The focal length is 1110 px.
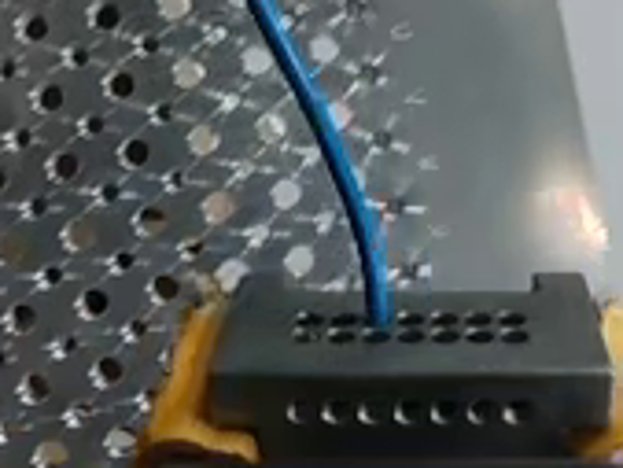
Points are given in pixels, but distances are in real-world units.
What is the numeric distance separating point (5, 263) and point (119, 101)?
0.182 ft

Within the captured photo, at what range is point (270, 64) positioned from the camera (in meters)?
0.32

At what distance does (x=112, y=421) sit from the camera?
1.055 feet

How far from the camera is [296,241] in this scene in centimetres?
32.3

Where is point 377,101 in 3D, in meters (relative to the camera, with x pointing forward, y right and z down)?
(0.323, 0.019, -0.039)

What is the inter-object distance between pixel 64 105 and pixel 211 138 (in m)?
0.04

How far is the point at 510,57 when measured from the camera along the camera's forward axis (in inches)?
12.78

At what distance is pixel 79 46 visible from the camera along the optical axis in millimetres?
318

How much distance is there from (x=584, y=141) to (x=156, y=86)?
12.7 centimetres

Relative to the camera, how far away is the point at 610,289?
13.09 inches

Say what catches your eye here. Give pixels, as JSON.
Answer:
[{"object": "black connector", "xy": [411, 359]}, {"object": "blue cable", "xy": [285, 68]}]

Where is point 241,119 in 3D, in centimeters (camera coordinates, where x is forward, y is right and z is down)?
(32.0, -2.0, -3.3)

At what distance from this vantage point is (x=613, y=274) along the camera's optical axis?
1.099ft

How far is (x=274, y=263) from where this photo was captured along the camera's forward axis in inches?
12.71

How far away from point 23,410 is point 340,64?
0.435ft
